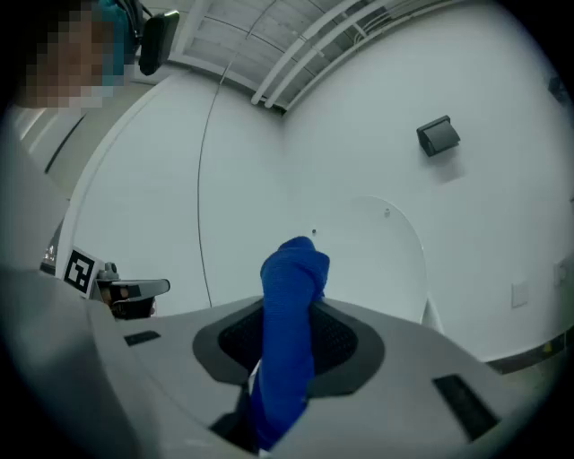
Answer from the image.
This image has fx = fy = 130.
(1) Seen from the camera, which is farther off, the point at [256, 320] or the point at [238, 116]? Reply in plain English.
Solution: That's the point at [238, 116].
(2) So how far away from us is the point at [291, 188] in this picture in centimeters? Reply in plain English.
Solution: Somewhere near 120.2 centimeters.
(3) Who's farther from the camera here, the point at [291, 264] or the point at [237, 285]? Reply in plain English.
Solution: the point at [237, 285]
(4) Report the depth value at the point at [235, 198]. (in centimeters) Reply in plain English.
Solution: The depth is 89.7 centimeters.
